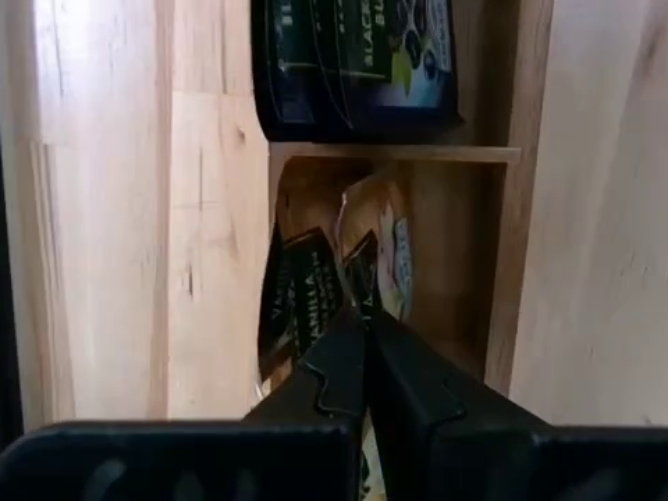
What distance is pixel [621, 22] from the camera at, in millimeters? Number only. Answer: 152
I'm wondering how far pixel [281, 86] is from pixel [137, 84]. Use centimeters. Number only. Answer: 13.0
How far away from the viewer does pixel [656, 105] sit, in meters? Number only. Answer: 0.154
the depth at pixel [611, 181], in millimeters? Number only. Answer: 162
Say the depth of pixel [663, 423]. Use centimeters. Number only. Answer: 17.4
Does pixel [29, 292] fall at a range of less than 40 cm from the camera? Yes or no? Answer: Yes
